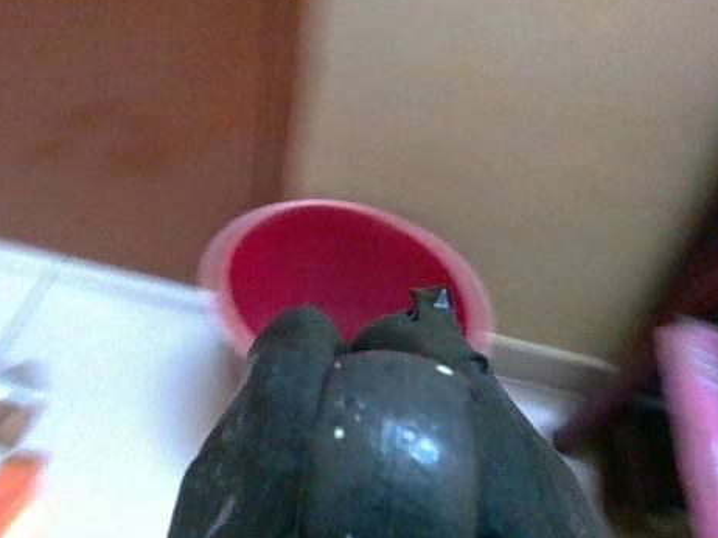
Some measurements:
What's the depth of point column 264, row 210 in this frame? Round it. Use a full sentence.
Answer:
Seen from the camera, point column 264, row 210 lies at a depth of 29 in.
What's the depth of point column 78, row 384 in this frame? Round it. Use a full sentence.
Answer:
Seen from the camera, point column 78, row 384 lies at a depth of 32 in.
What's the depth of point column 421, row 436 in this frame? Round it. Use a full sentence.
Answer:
Seen from the camera, point column 421, row 436 lies at a depth of 2 in.
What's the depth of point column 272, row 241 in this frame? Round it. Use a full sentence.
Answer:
Seen from the camera, point column 272, row 241 lies at a depth of 30 in.
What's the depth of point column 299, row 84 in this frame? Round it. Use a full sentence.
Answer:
Seen from the camera, point column 299, row 84 lies at a depth of 27 in.
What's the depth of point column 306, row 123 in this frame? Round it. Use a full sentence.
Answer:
Seen from the camera, point column 306, row 123 lies at a depth of 28 in.
